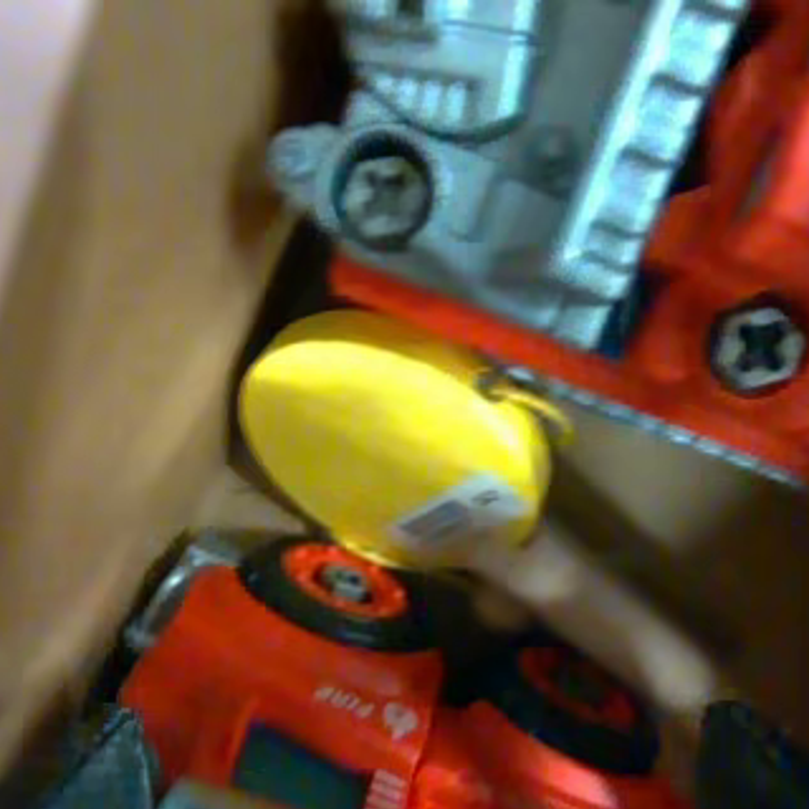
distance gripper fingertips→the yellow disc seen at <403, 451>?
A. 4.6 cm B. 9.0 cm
A
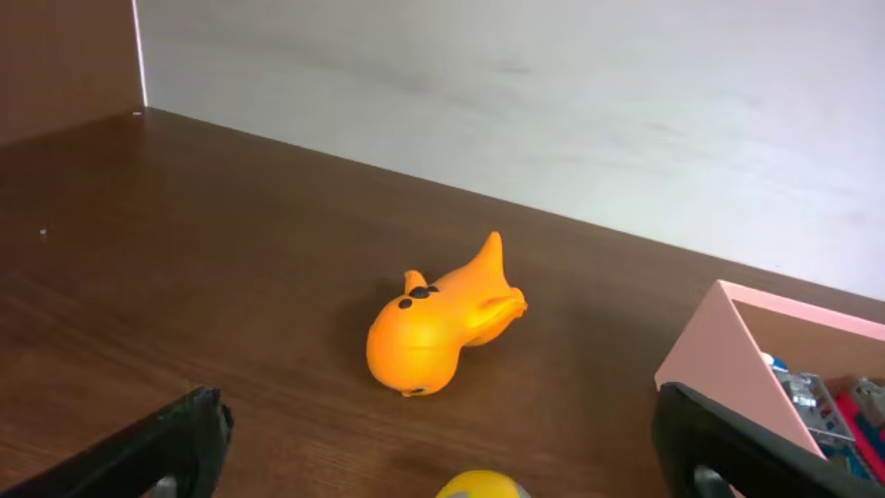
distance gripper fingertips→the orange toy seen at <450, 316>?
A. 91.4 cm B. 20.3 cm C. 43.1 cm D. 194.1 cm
B
